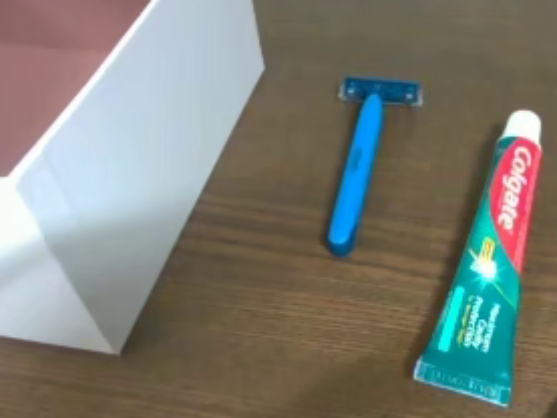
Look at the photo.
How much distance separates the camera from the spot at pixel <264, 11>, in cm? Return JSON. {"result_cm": 42.4}
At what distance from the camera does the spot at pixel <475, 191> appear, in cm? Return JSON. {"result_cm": 29.2}
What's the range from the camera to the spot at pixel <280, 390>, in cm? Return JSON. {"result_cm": 23.8}
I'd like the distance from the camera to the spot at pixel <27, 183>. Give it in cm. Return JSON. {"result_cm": 19.9}
